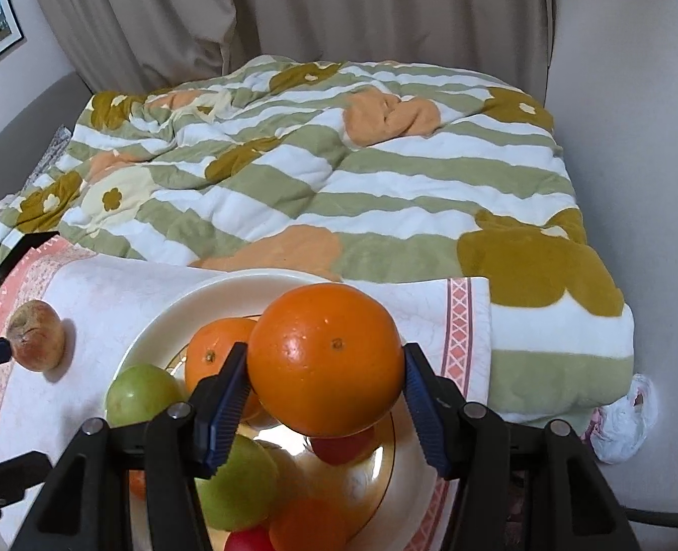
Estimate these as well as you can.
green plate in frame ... No.
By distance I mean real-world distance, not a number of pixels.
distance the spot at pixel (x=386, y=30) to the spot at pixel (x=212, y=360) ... 120.2 centimeters.
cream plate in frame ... Yes.
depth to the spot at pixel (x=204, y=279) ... 26.9 centimeters.
